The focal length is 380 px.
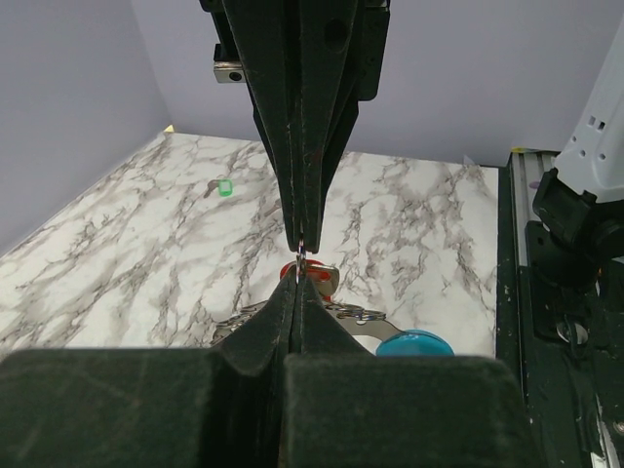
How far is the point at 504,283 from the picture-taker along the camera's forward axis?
47.9cm

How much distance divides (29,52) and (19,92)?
0.213ft

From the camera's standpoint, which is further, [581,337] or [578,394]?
[581,337]

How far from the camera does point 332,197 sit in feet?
2.088

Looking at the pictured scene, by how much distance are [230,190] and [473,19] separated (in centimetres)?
47.4

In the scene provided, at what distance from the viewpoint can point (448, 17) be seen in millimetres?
587

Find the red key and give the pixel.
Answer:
[322,280]

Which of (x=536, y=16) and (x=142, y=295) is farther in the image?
(x=536, y=16)

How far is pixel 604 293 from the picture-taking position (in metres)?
0.454

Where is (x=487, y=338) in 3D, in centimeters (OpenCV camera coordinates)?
(19.2, 11.1, 42.1)

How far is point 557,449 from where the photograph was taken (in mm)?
336

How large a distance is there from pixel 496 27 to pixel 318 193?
59.5cm

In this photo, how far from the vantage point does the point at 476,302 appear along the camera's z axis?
0.458m

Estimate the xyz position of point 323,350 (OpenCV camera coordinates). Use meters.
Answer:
(0.002, 0.023, 0.080)

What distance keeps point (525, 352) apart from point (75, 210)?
0.717 meters

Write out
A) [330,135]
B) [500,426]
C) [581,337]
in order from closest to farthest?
[500,426], [330,135], [581,337]

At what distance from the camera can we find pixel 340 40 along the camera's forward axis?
0.409 ft

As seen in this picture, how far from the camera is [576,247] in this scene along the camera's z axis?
0.383 metres
